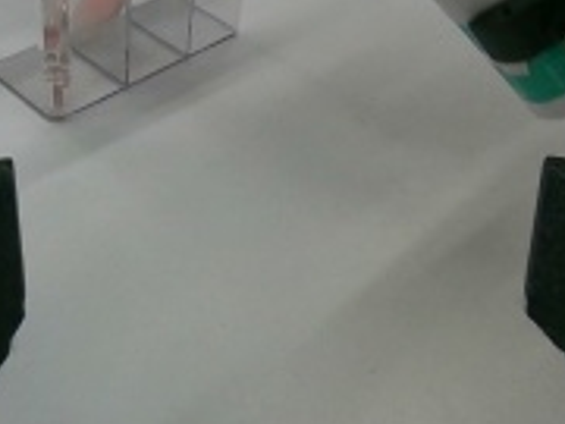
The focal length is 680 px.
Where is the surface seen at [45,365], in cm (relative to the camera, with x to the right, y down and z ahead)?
(-7.5, 4.9, 21.5)

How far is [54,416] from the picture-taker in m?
0.204

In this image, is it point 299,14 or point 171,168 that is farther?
point 299,14

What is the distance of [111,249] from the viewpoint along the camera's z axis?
25.2cm

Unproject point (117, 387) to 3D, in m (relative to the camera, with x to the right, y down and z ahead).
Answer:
(-0.052, 0.054, 0.214)

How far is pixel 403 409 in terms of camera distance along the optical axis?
0.226m

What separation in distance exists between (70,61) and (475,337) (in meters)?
0.194

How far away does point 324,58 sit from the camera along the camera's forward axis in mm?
367

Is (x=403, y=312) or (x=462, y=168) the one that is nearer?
(x=403, y=312)

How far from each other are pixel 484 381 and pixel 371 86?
0.555 ft

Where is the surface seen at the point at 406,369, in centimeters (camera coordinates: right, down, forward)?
(4.0, 5.2, 23.7)

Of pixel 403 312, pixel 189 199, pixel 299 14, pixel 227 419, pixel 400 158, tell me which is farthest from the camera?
pixel 299 14

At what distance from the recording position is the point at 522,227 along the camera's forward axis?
29.7 centimetres

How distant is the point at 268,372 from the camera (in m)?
0.227

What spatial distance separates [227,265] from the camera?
25.6 centimetres

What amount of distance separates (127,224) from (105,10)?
9.3 centimetres

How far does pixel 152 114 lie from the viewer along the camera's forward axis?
311mm

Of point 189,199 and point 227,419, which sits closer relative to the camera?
point 227,419

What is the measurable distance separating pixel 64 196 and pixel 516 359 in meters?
0.177

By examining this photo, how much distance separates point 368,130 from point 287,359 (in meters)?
0.135

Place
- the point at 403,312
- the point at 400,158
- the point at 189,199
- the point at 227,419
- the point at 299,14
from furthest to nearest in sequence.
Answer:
the point at 299,14, the point at 400,158, the point at 189,199, the point at 403,312, the point at 227,419

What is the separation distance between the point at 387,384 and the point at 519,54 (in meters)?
0.114

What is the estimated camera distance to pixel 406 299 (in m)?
0.258
